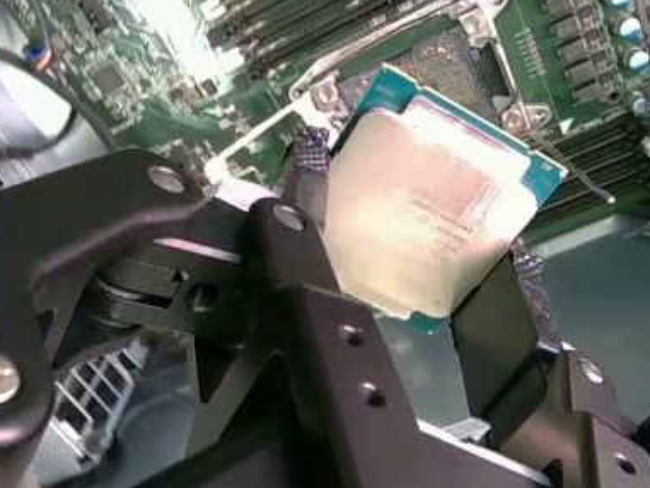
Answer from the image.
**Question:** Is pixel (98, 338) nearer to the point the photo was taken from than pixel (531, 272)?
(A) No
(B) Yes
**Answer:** (B)

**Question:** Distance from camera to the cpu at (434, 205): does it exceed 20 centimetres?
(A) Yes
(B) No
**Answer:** (B)

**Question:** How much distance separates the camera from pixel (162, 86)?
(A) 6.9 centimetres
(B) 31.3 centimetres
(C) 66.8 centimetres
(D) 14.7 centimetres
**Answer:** (B)

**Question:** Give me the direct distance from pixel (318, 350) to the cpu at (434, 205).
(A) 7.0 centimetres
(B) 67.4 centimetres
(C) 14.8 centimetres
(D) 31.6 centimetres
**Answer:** (A)

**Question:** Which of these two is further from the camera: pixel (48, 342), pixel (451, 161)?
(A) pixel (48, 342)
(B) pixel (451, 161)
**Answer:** (B)

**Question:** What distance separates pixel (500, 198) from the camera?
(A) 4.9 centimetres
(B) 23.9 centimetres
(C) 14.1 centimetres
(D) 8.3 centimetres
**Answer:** (C)

